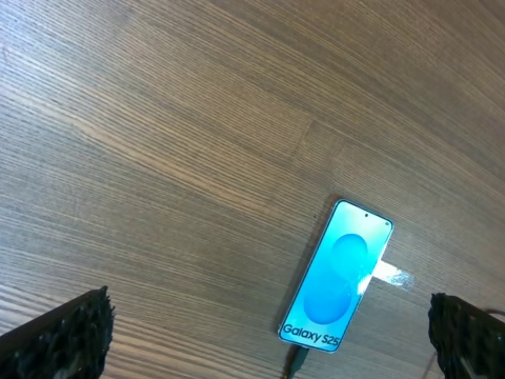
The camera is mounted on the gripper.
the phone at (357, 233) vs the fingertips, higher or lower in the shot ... higher
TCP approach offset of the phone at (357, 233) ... 8 in
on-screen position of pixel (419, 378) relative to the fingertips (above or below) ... below
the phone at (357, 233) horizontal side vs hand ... right
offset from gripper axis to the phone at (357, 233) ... 3 in right and 4 in down
